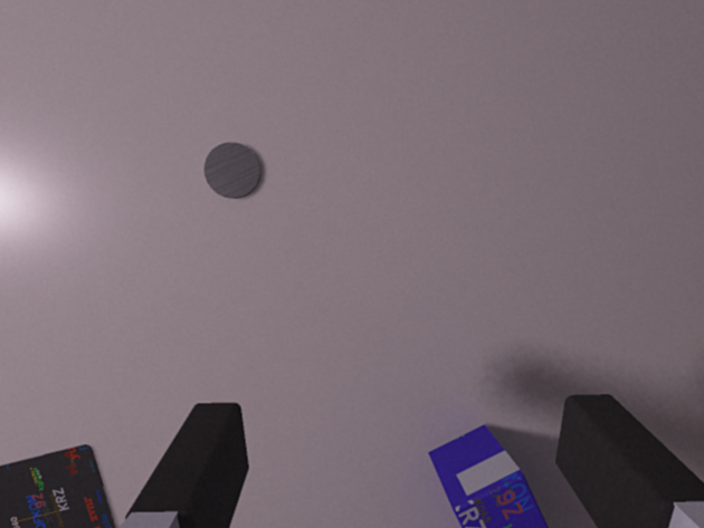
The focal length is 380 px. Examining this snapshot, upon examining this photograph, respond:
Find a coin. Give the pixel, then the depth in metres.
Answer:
(232, 170), 0.167 metres

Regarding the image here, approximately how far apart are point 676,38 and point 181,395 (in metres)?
0.283

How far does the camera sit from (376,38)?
6.60 inches

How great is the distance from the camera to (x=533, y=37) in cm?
17.1

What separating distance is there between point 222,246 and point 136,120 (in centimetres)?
6.6

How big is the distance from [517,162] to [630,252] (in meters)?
0.071

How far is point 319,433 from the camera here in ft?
0.593

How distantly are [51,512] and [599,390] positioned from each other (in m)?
0.268

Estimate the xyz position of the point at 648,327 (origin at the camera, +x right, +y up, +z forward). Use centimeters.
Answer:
(14.6, -3.1, 18.5)

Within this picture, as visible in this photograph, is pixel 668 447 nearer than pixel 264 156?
No

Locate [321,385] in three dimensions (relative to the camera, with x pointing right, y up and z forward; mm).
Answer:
(-15, -58, 179)

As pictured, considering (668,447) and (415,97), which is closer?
(415,97)

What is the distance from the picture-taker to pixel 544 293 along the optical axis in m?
0.181

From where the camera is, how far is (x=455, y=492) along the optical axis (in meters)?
0.152

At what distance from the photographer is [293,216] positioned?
0.565 feet

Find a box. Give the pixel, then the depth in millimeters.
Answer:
(486, 486), 148 millimeters

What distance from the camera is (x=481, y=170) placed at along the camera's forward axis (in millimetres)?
175

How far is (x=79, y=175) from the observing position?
0.545 ft
